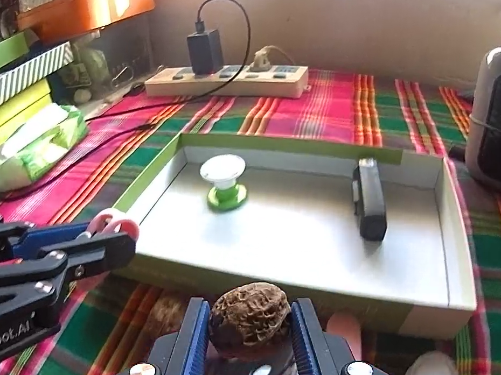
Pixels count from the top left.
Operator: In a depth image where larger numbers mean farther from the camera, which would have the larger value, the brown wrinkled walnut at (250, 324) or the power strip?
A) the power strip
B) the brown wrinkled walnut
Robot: A
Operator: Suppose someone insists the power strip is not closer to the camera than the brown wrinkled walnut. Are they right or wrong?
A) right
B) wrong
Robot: A
